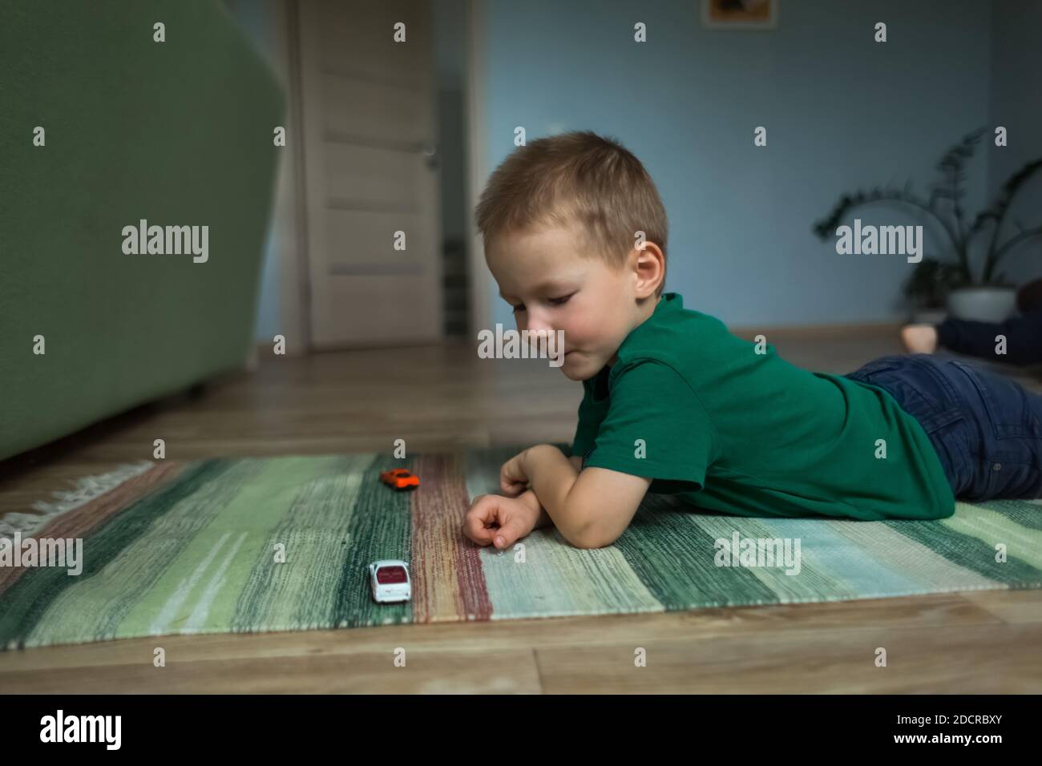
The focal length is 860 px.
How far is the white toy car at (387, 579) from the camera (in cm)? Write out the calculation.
Edge pixels: (390, 559), (390, 603)
Physical size ~ 3.8 cm
Apparent size = 603 - 559 = 44 px
Depth = focal length * physical size / apparent size = 860 * 3.8 / 44 = 74.3 cm
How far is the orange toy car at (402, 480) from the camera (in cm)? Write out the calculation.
Edge pixels: (379, 479), (419, 479)
Physical size ~ 5.3 cm
Apparent size = 419 - 379 = 40 px
Depth = focal length * physical size / apparent size = 860 * 5.3 / 40 = 114.0 cm
